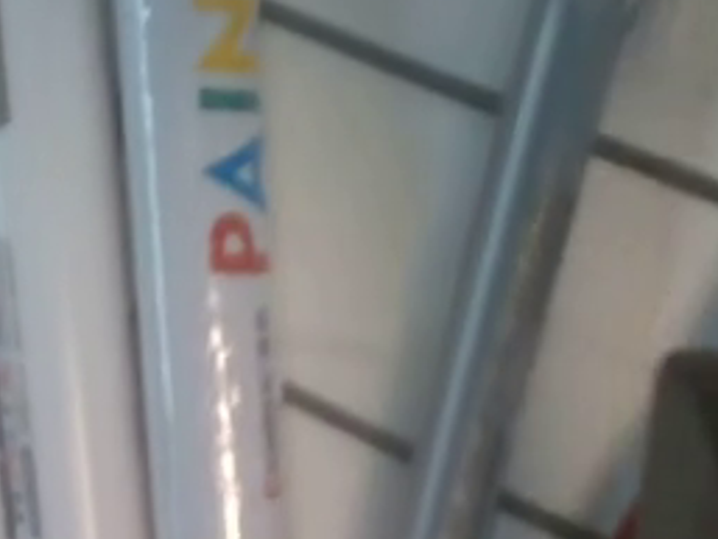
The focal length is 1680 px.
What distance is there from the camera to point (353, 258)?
7.32 inches

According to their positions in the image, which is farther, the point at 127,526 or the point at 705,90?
the point at 127,526

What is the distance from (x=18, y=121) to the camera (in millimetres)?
178

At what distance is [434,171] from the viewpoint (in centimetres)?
18.0

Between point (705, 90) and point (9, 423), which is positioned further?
point (9, 423)

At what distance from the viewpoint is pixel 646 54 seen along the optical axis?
0.170m

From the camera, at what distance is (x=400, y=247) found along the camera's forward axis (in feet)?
0.603

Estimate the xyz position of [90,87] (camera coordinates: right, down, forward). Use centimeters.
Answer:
(-2.9, -2.0, 18.0)

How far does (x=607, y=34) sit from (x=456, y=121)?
0.063ft

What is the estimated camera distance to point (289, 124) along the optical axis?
0.604 feet

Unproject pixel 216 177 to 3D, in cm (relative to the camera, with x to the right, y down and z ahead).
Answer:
(-1.5, -1.0, 17.6)

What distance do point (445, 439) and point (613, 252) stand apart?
27 mm

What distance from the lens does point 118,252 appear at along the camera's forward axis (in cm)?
18.6

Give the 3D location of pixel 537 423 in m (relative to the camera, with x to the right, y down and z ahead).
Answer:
(0.019, 0.016, 0.184)

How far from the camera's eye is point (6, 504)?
19.4 centimetres

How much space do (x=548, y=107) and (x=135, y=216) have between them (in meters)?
0.045

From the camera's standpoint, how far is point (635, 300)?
6.96 inches

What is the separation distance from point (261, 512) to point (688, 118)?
0.062 metres

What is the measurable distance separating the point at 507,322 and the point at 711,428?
75 millimetres
